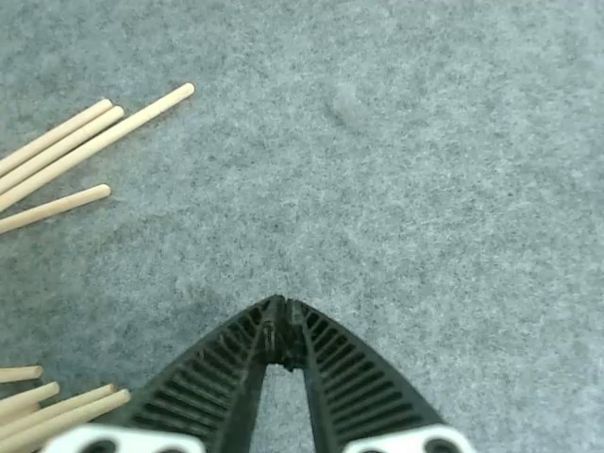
distance the spot at [416, 178] and the spot at [444, 181]
[m]
Answer: 0.01 metres
Taking depth into account, what's the distance between the spot at [240, 236] and the spot at [237, 291]?
a: 0.16 metres
b: 0.02 metres
c: 0.04 metres
d: 0.08 metres
Answer: b: 0.02 metres
Looking at this photo, what's the depth of the spot at [585, 33]?
a: 0.21 metres
b: 0.42 metres
c: 0.11 metres
Answer: a: 0.21 metres
